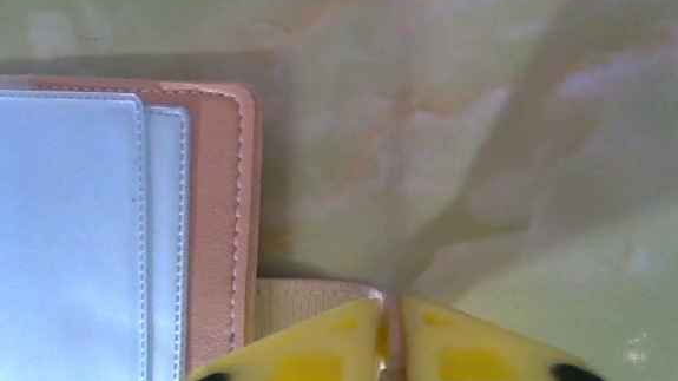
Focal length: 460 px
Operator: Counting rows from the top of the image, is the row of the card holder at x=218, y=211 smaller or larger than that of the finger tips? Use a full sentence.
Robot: The row number is smaller for the card holder at x=218, y=211.
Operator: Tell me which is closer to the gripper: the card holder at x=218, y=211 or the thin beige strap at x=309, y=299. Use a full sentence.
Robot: Given the card holder at x=218, y=211 and the thin beige strap at x=309, y=299, the closer one to the gripper is the thin beige strap.
